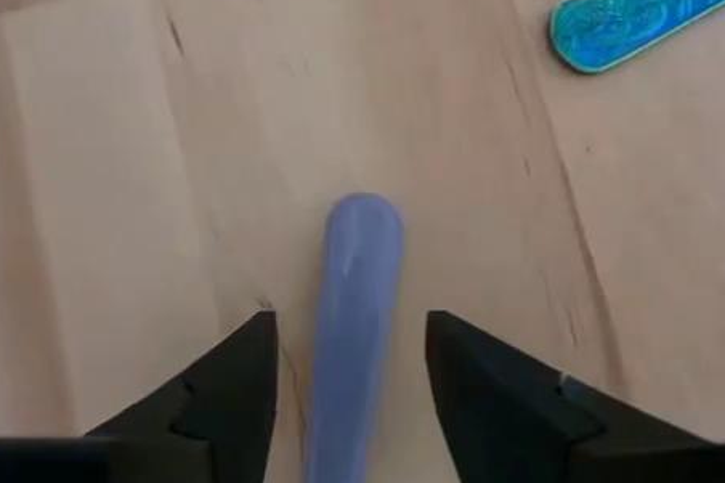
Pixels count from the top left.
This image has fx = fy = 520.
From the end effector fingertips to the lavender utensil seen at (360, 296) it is 1.5 cm.
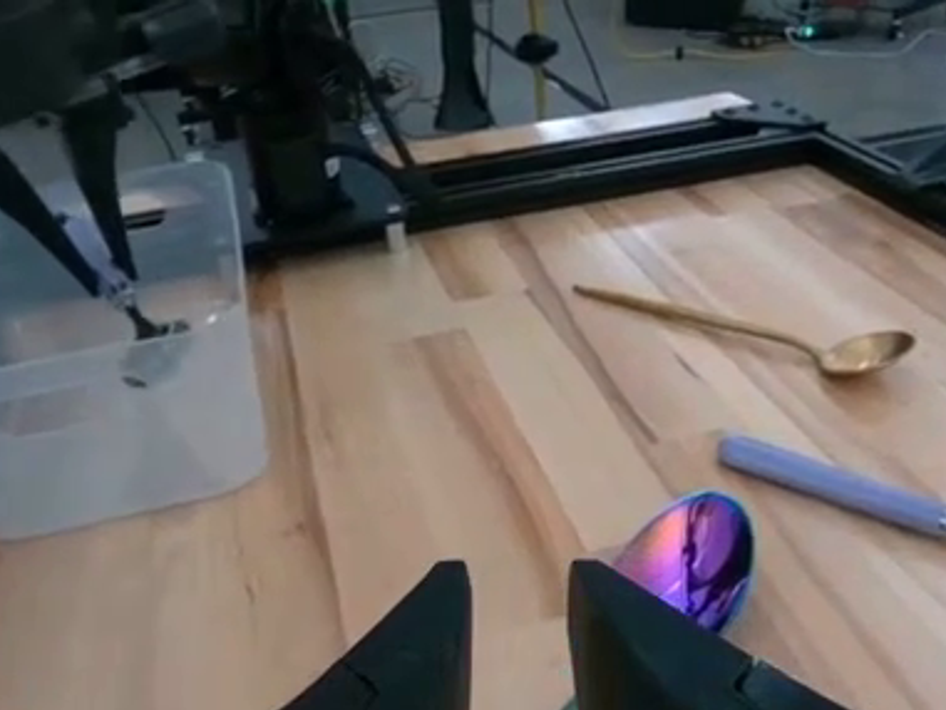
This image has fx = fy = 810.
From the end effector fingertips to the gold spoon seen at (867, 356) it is 33.3 cm.
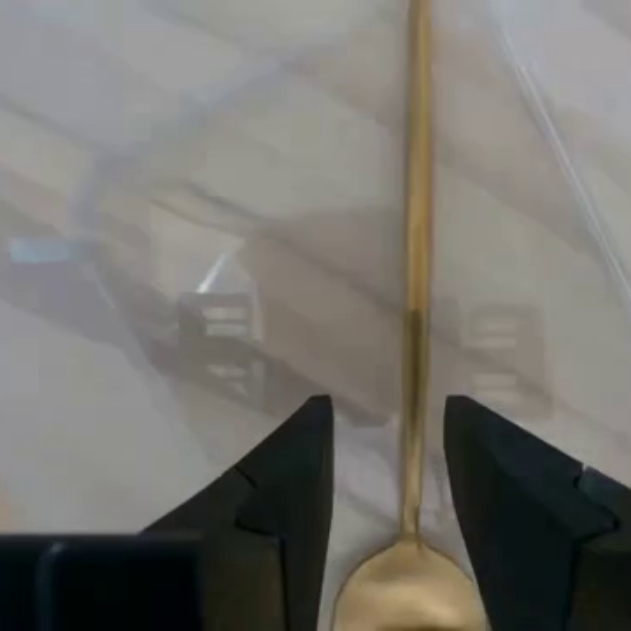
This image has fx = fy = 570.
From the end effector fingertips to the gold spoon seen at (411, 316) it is 4.6 cm.
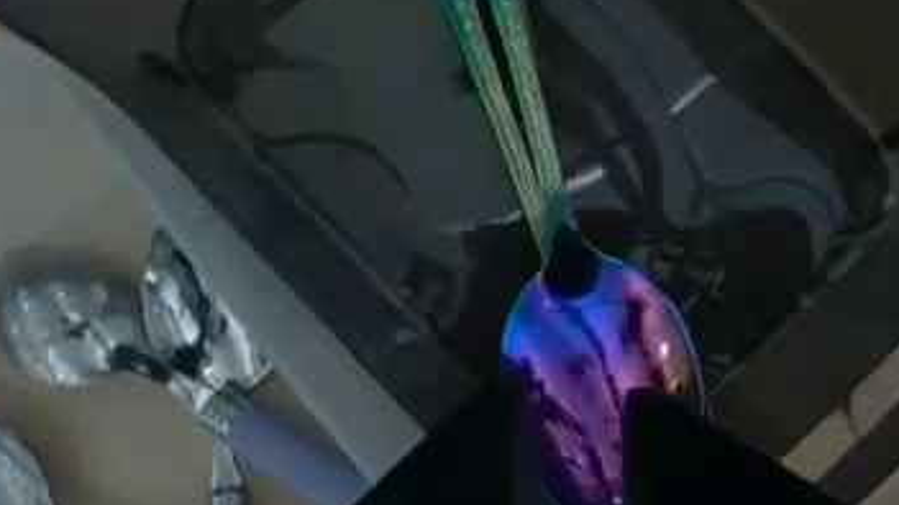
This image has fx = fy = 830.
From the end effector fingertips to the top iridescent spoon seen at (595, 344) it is 5.3 cm.
